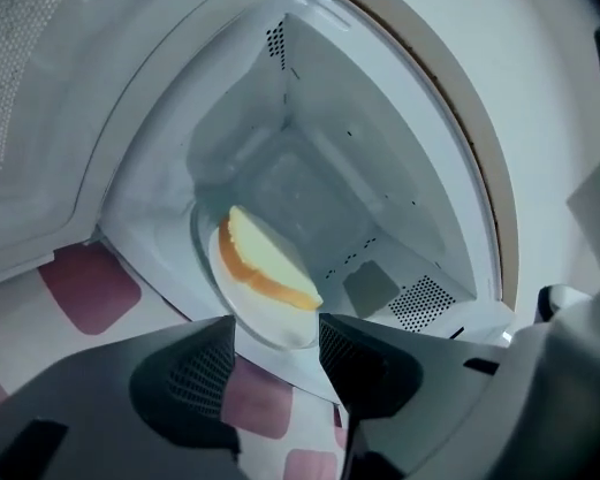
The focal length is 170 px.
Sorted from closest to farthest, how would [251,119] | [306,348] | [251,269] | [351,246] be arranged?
[251,269] → [306,348] → [251,119] → [351,246]

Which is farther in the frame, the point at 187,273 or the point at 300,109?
the point at 300,109

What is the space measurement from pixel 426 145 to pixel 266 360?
7.96 inches

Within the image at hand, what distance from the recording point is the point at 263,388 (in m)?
0.14

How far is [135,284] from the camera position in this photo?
109mm

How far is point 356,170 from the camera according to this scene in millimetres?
250

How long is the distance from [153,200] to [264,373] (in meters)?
0.20

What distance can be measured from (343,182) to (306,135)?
0.350 ft

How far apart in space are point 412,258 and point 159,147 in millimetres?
315

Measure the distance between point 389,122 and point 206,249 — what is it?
0.17 meters

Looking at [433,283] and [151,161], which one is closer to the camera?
[151,161]

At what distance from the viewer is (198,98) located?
7.8 centimetres

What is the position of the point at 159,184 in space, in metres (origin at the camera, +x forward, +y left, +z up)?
(0.115, 0.118, 0.046)

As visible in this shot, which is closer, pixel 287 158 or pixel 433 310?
pixel 433 310

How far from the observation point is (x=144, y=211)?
0.351 feet

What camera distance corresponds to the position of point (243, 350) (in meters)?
0.13

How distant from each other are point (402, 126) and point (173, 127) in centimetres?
14.2

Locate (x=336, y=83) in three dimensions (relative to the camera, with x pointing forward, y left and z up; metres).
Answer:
(0.094, -0.028, 0.107)

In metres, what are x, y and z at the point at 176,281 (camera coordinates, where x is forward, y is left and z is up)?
(0.109, 0.090, -0.032)

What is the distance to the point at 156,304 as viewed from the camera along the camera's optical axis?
0.12 m

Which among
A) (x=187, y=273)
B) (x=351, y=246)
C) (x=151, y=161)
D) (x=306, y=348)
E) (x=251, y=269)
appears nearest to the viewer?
(x=151, y=161)

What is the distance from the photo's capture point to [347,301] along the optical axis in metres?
0.28

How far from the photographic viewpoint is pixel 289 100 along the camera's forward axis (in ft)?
0.62
